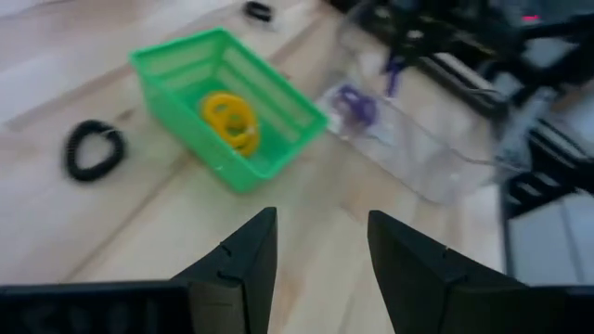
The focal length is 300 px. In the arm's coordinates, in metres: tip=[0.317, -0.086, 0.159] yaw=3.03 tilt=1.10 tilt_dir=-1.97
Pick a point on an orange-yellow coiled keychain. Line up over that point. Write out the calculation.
Orange-yellow coiled keychain: at (227, 114)
Where the gripper would land: (210, 314)
Gap right in the picture ~ -0.024 m (measured parallel to the ground, though from here the point appears right of the landing spot)
Gap up in the picture ~ 0.184 m
Picture right, in the arm's axes = (cos(yaw), sin(yaw)) = (cos(3.03), sin(3.03)) = (-0.994, 0.111)
Picture up, in the arm's axes = (-sin(yaw), cos(yaw)) = (-0.111, -0.994)
Move = gap right * picture right + gap up * picture up = -0.024 * (-0.994, 0.111) + 0.184 * (-0.111, -0.994) = (0.003, -0.186) m
Goal = tip + move = (0.317, -0.086) + (0.003, -0.186) = (0.320, -0.272) m
Length of the move = sqrt(0.003**2 + (-0.186)**2) = 0.186 m
Lined up to begin with (within 0.02 m)? 0.186 >= 0.02, so no
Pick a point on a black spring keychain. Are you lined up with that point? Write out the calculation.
Black spring keychain: at (91, 126)
Where the gripper would land: (210, 314)
Gap right in the picture ~ -0.129 m
Gap up in the picture ~ 0.134 m
Picture right, in the arm's axes = (cos(yaw), sin(yaw)) = (cos(3.03), sin(3.03)) = (-0.994, 0.111)
Picture up, in the arm's axes = (-sin(yaw), cos(yaw)) = (-0.111, -0.994)
Move = gap right * picture right + gap up * picture up = -0.129 * (-0.994, 0.111) + 0.134 * (-0.111, -0.994) = (0.113, -0.148) m
Goal = tip + move = (0.317, -0.086) + (0.113, -0.148) = (0.430, -0.234) m
Length of the move = sqrt(0.113**2 + (-0.148)**2) = 0.186 m
Lined up (within 0.02 m)? 0.186 >= 0.02, so no
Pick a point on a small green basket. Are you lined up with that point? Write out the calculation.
Small green basket: at (202, 64)
Where the gripper would land: (210, 314)
Gap right in the picture ~ -0.062 m
Gap up in the picture ~ 0.241 m
Picture right, in the arm's axes = (cos(yaw), sin(yaw)) = (cos(3.03), sin(3.03)) = (-0.994, 0.111)
Picture up, in the arm's axes = (-sin(yaw), cos(yaw)) = (-0.111, -0.994)
Move = gap right * picture right + gap up * picture up = -0.062 * (-0.994, 0.111) + 0.241 * (-0.111, -0.994) = (0.035, -0.246) m
Goal = tip + move = (0.317, -0.086) + (0.035, -0.246) = (0.352, -0.332) m
Length of the move = sqrt(0.035**2 + (-0.246)**2) = 0.248 m
Lined up (within 0.02 m)? 0.248 >= 0.02, so no
